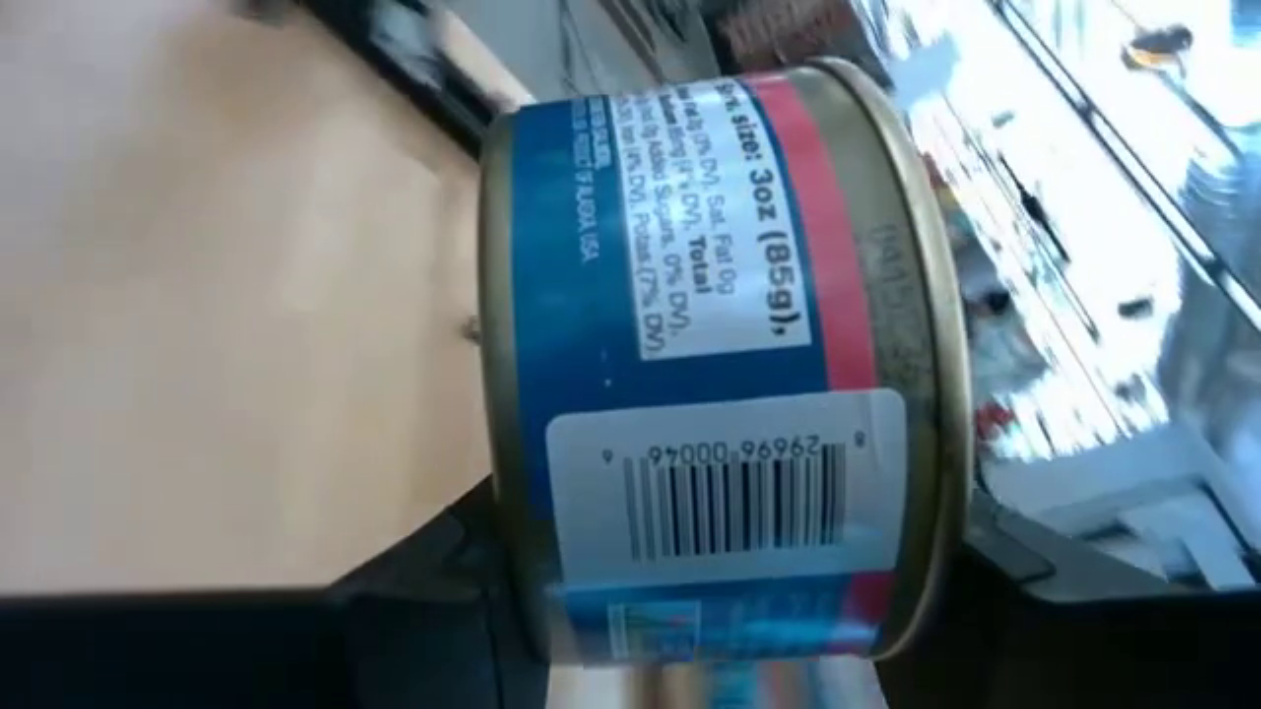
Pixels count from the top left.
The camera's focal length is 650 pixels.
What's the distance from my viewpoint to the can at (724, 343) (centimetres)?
The can at (724, 343) is at a depth of 6.4 centimetres.
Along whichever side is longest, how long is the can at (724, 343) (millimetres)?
Lengthwise, the can at (724, 343) comes in at around 71 millimetres.
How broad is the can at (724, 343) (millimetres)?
The real-world width of the can at (724, 343) is close to 49 millimetres.
